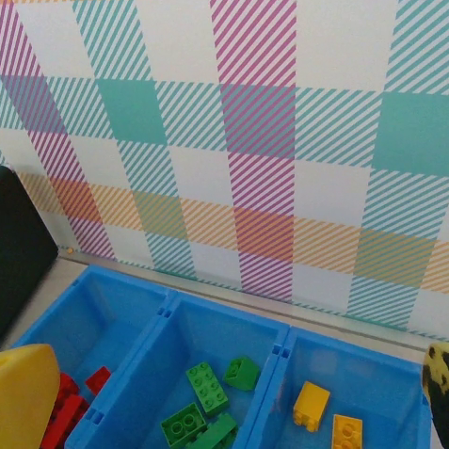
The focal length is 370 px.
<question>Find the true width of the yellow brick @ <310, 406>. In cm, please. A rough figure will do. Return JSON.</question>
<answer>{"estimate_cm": 3}</answer>
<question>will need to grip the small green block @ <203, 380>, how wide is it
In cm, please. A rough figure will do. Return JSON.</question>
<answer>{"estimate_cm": 3}</answer>
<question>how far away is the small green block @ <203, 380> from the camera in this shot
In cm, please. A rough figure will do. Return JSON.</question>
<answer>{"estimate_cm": 48}</answer>
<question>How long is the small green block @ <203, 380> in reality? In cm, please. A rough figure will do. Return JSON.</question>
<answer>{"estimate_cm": 6}</answer>
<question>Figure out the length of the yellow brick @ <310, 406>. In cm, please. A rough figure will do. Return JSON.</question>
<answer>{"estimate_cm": 5}</answer>
